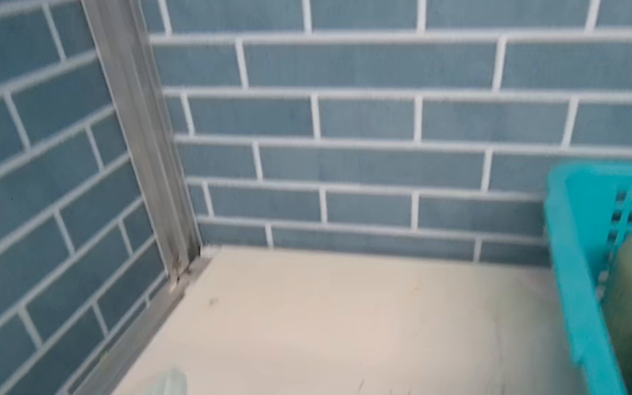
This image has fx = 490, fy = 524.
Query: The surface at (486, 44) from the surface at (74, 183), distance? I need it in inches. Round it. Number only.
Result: 14
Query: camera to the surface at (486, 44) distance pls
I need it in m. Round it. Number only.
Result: 0.40
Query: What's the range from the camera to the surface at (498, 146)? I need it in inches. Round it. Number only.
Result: 17
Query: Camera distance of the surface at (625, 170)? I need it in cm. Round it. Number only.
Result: 33
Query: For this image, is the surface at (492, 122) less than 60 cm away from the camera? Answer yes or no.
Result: Yes.
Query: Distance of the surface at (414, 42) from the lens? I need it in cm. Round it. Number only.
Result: 41
